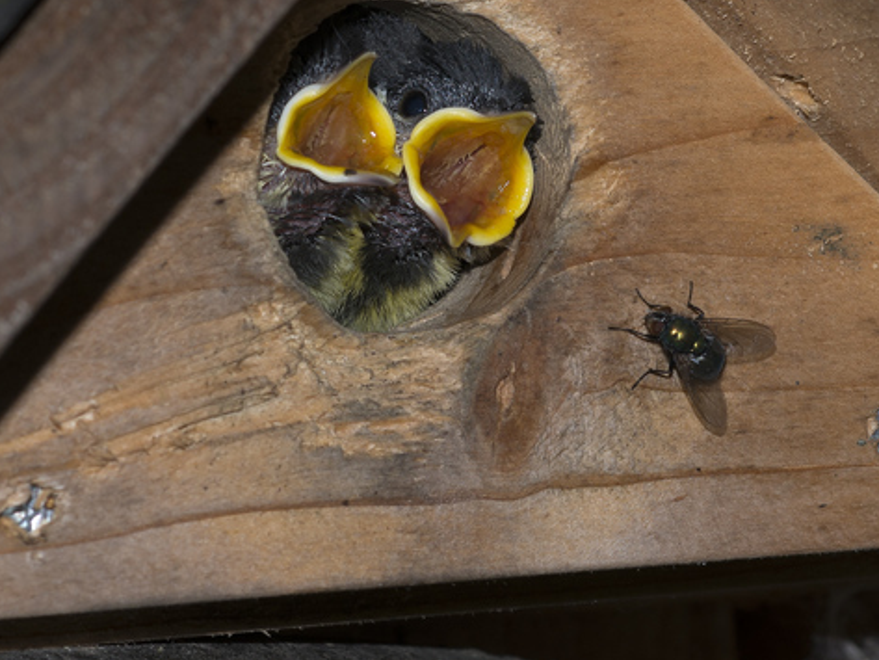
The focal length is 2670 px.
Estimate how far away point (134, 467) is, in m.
0.222
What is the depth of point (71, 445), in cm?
22.0
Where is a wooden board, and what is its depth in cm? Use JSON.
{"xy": [534, 372], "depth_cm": 23.7}
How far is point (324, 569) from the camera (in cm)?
22.7
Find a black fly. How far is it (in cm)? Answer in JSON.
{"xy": [699, 352], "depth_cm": 23.3}
